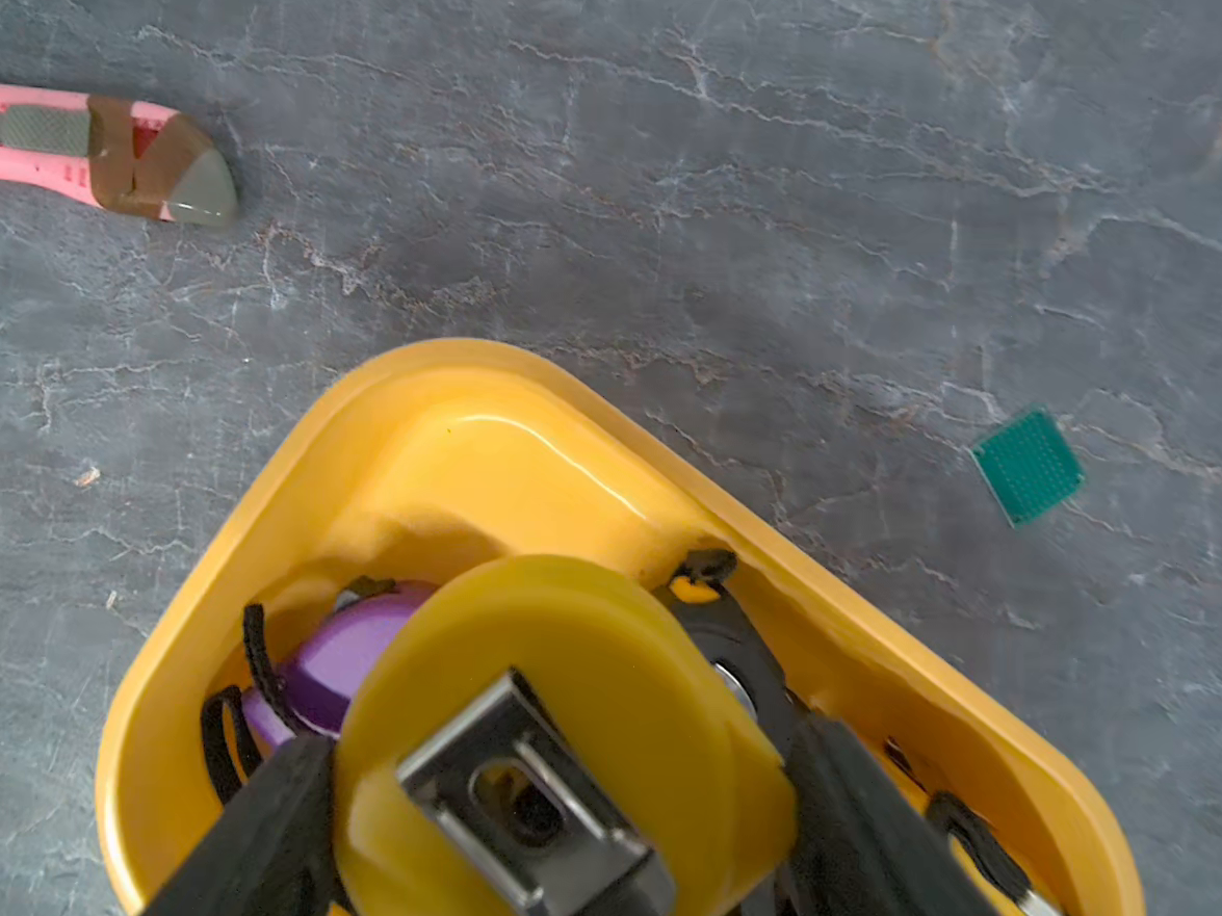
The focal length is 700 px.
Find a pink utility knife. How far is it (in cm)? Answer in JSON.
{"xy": [8, 136], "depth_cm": 22.9}
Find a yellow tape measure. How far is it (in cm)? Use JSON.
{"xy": [525, 653], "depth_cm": 9.0}
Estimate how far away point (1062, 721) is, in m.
0.238
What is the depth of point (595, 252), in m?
0.243
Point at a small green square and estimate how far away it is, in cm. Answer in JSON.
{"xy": [1027, 467], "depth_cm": 24.0}
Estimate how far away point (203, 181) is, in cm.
22.9
